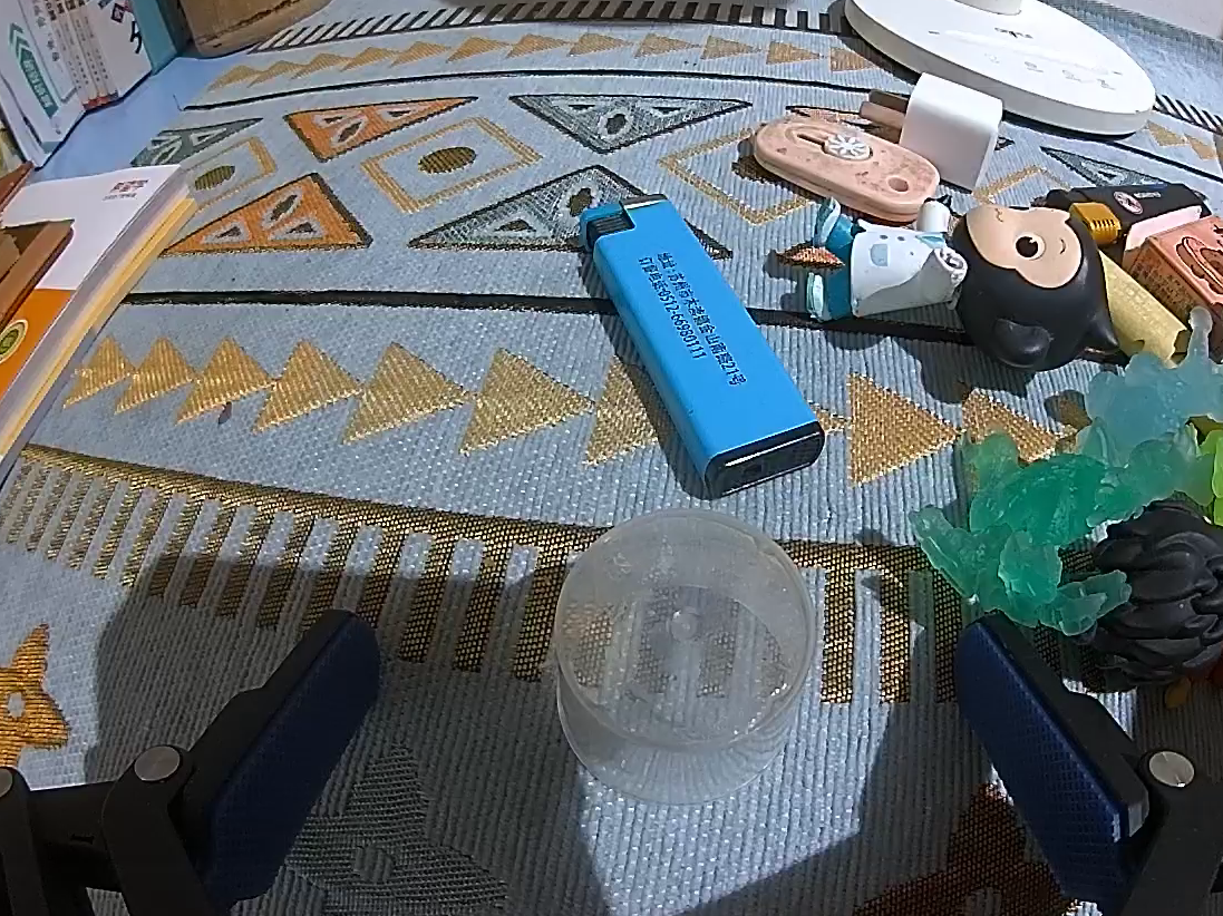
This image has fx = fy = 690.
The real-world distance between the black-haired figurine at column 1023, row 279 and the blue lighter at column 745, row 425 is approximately 67 millimeters.
